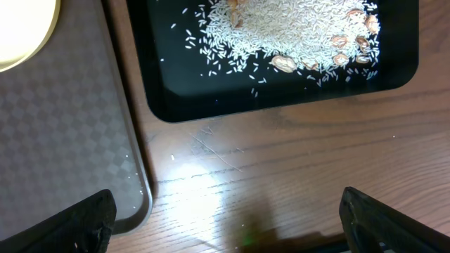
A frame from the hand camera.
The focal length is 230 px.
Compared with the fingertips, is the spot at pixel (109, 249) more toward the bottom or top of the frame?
Bottom.
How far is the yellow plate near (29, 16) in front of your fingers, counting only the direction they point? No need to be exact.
Around 19 centimetres.
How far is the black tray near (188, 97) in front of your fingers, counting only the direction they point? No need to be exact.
Around 18 centimetres.
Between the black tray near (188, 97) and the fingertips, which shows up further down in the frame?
The fingertips.
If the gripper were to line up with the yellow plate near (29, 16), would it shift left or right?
Left.
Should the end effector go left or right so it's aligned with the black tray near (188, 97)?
Left.
